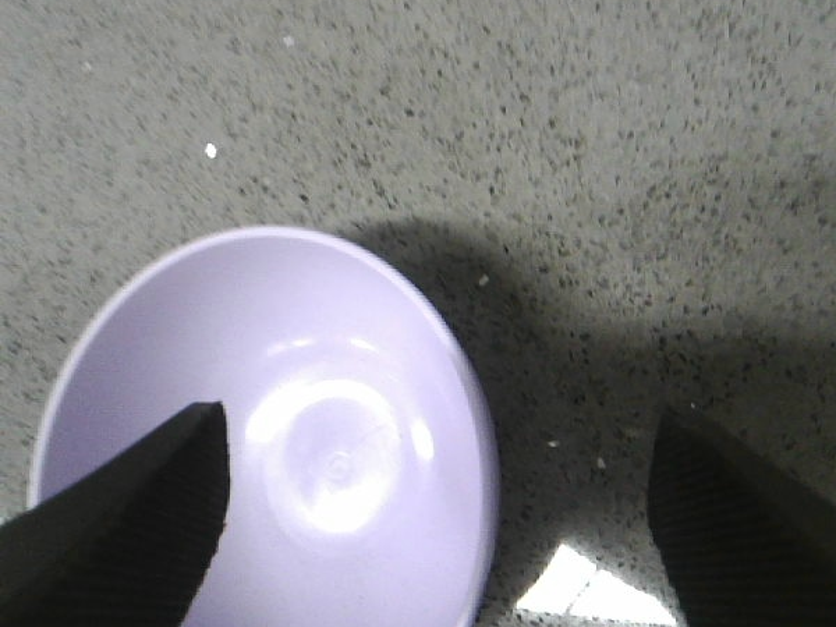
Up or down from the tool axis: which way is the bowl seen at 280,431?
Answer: down
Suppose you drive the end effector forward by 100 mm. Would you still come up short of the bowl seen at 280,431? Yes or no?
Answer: no
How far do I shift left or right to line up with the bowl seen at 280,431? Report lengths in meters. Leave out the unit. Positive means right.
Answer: -0.050
